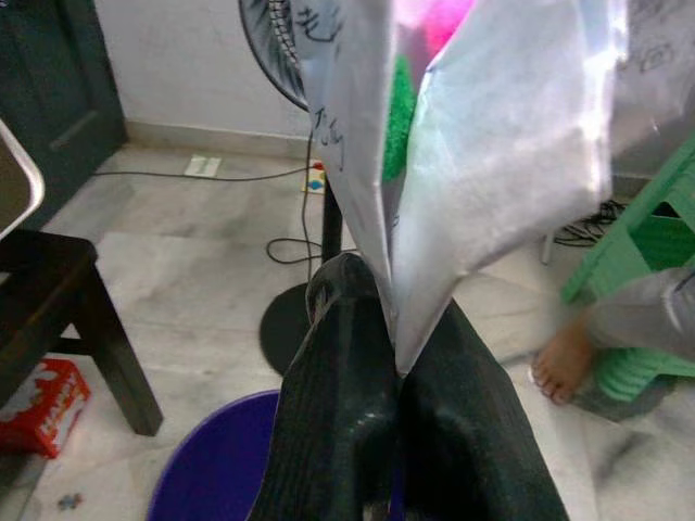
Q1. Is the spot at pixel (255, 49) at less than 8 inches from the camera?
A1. No.

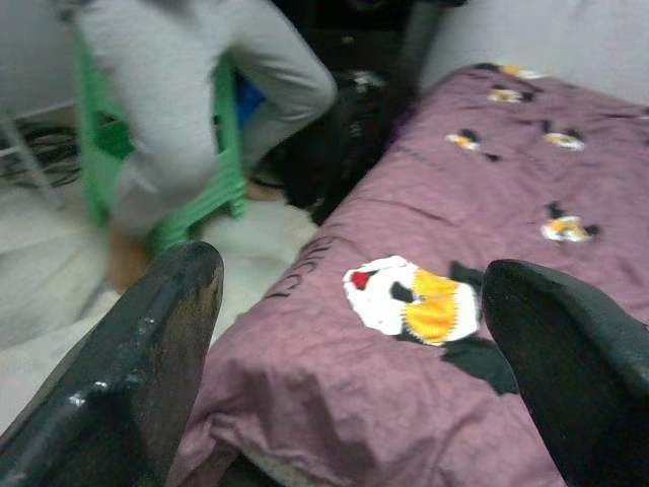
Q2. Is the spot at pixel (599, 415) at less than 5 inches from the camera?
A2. Yes.

